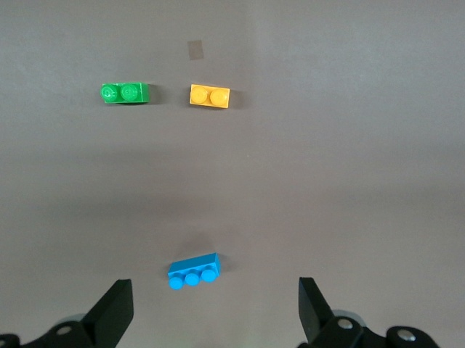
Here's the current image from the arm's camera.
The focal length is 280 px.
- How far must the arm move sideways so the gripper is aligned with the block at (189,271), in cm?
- Relative to the jaws, the side-to-side position of the block at (189,271) is 7.6 centimetres left.
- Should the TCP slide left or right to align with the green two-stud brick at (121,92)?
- Horizontally, the green two-stud brick at (121,92) is offset from the gripper to the left.
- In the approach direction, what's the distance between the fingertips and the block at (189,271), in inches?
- The gripper's remaining advance to be level with the block at (189,271) is 14.3 inches.
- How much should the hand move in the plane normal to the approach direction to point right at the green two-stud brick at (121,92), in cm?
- To center the green two-stud brick at (121,92) on the tool axis, the gripper moves 16.6 centimetres left and 17.0 centimetres up.
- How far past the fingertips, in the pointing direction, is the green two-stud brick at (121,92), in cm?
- Along the tool axis, the green two-stud brick at (121,92) sits beyond the tool tip by 28.7 centimetres.
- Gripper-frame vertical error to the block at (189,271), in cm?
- The gripper's vertical error to the block at (189,271), expressed in its own frame, is 15.2 centimetres down.
